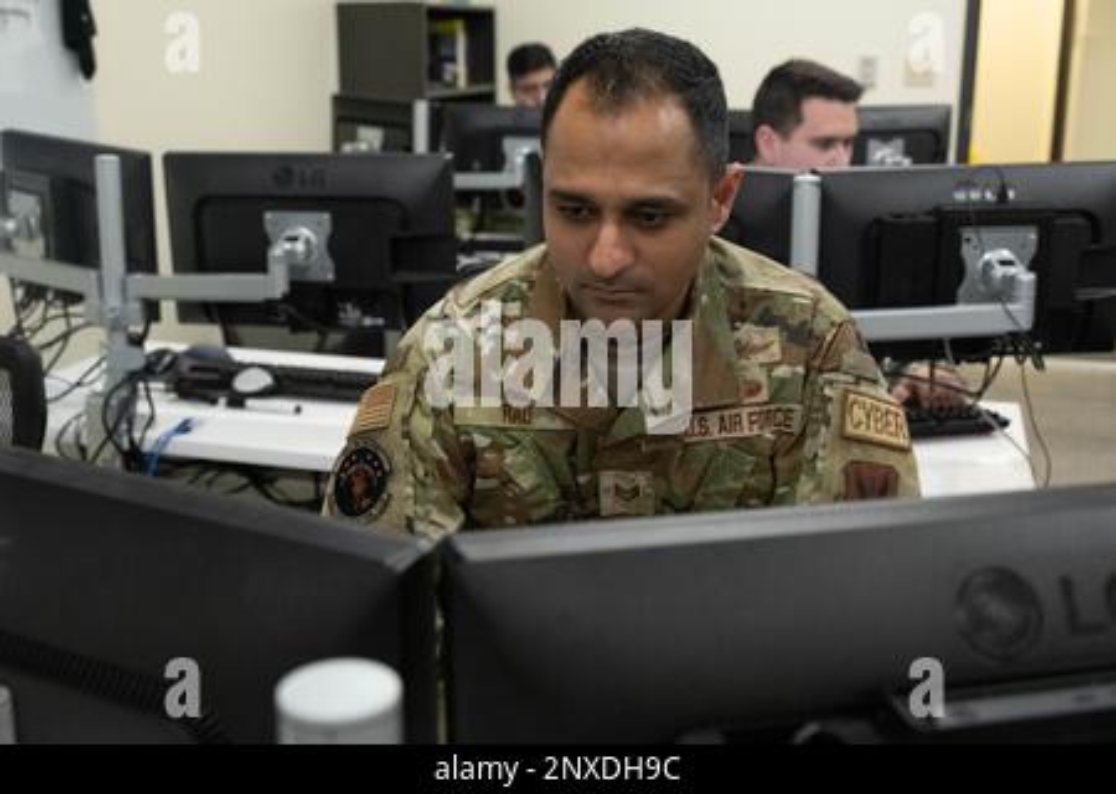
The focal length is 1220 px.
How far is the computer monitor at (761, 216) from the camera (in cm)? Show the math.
Edges: (774, 169), (774, 260)
Physical size ≈ 14.5 cm
Size in the image = 260 − 169 = 91 px
Depth = focal length × physical size ÷ size in the image = 1220 × 14.5 ÷ 91 = 194.4 cm
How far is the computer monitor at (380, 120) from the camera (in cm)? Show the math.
Edges: (332, 121), (442, 125)
Physical size ≈ 30.9 cm
Size in the image = √((442 − 332)² + (125 − 121)²) = 110 px
Depth = focal length × physical size ÷ size in the image = 1220 × 30.9 ÷ 110 = 342.7 cm
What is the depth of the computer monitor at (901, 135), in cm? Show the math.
Edges: (856, 137), (950, 135)
Physical size ≈ 26.2 cm
Size in the image = √((950 − 856)² + (137 − 135)²) = 94 px
Depth = focal length × physical size ÷ size in the image = 1220 × 26.2 ÷ 94 = 340.0 cm
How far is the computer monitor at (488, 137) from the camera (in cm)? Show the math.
Edges: (441, 137), (539, 137)
Physical size ≈ 27.7 cm
Size in the image = 539 − 441 = 98 px
Depth = focal length × physical size ÷ size in the image = 1220 × 27.7 ÷ 98 = 344.8 cm
